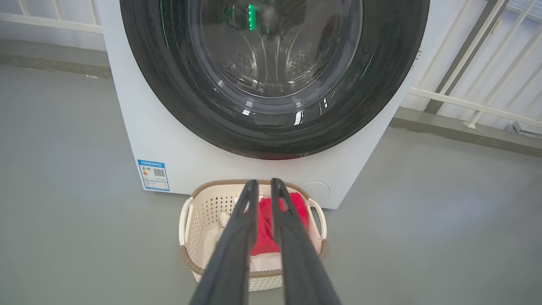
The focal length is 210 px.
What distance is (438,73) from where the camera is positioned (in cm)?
117.1

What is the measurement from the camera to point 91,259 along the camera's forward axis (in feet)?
1.371

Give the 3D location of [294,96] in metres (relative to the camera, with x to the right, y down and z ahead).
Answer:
(0.049, -0.102, 0.421)

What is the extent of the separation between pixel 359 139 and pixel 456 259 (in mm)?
487

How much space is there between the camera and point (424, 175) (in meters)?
0.871

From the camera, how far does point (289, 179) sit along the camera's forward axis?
1.784 feet

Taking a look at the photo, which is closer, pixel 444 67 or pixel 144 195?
pixel 144 195

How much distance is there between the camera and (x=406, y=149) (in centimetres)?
102.1

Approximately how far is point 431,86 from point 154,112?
148.1 centimetres

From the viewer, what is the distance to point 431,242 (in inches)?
23.69

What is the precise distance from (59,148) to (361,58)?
87.9 cm

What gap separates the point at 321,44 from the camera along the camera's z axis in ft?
1.184

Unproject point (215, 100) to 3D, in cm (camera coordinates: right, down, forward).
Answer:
(-10.4, -8.9, 39.1)

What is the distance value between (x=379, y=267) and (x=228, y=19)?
2.131ft

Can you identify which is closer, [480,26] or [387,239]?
[387,239]

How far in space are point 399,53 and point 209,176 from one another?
0.476 metres

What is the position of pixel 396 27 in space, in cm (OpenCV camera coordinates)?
(19.4, -18.4, 31.1)

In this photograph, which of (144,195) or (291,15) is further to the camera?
(144,195)

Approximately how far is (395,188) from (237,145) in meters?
0.656

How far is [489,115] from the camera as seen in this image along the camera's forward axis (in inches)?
47.01

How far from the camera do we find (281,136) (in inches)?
16.65

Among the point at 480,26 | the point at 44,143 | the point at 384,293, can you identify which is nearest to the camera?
the point at 384,293

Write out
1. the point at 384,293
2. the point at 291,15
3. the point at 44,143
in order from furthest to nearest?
the point at 44,143, the point at 384,293, the point at 291,15
